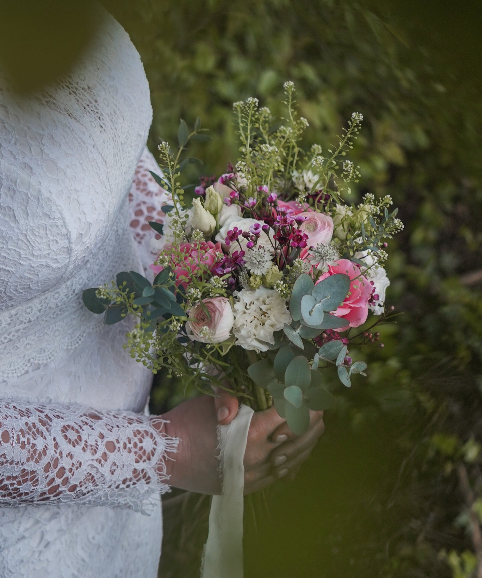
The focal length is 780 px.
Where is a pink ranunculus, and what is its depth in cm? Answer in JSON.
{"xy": [354, 295], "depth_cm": 68.7}
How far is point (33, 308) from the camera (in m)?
0.725
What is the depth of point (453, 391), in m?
0.670
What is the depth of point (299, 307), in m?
0.649
